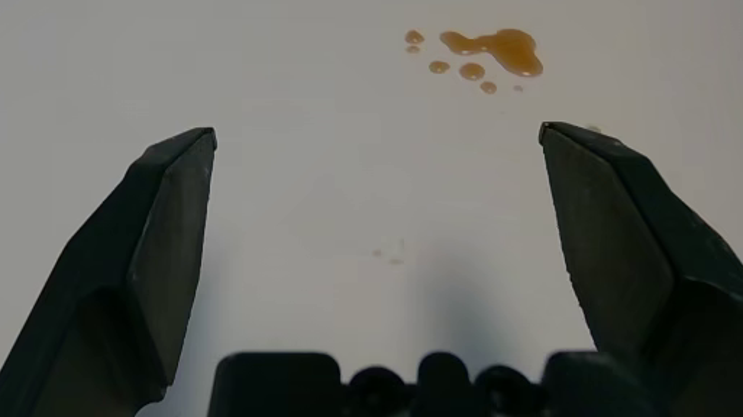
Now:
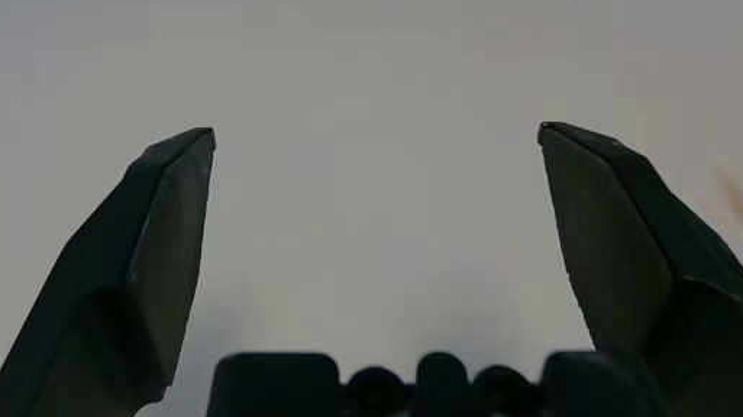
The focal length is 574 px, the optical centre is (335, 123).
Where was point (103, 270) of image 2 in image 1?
on the gripper
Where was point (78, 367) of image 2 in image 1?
on the gripper
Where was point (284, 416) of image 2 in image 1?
on the gripper
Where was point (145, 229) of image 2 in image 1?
on the gripper
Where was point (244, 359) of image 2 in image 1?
on the gripper
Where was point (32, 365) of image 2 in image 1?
on the gripper
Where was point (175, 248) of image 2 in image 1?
on the gripper
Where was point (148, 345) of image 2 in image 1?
on the gripper
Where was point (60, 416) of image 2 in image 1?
on the gripper
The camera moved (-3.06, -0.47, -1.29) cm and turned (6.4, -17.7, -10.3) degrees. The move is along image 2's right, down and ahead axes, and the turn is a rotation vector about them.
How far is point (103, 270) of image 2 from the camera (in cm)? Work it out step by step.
In image 1: it moves with the camera, so can't triangulate
Depth ≈ 8.0 cm
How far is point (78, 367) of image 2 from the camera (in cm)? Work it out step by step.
In image 1: it moves with the camera, so can't triangulate
Depth ≈ 7.3 cm
